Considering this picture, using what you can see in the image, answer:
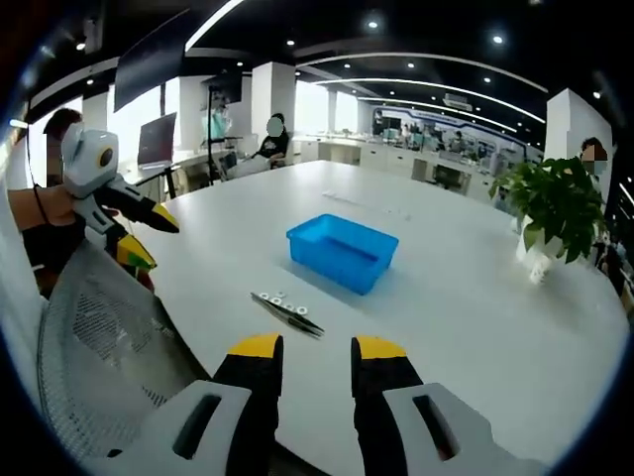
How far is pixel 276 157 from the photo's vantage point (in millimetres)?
2296

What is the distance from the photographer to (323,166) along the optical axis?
1183 mm

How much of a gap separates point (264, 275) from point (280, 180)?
0.610 m

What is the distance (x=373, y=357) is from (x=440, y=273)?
35.1cm

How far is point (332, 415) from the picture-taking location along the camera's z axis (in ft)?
0.509

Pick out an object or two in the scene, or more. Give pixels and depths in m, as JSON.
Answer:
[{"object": "tweezers", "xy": [285, 313], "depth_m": 0.272}]

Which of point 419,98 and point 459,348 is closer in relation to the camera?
point 459,348

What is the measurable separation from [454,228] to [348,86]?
599.9 cm

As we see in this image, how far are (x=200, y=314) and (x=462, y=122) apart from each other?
6.571 m

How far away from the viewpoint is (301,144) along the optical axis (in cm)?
344.4

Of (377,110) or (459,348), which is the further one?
(377,110)

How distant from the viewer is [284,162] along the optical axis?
236.4 cm

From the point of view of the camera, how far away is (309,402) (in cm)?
16.8

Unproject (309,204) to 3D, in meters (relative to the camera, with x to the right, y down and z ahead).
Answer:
(-0.025, -0.114, 0.620)

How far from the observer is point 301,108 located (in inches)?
159.70

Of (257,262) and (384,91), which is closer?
(257,262)

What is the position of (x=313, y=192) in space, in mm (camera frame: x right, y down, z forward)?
(-16, -176, 722)

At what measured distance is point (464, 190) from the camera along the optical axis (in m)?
2.447
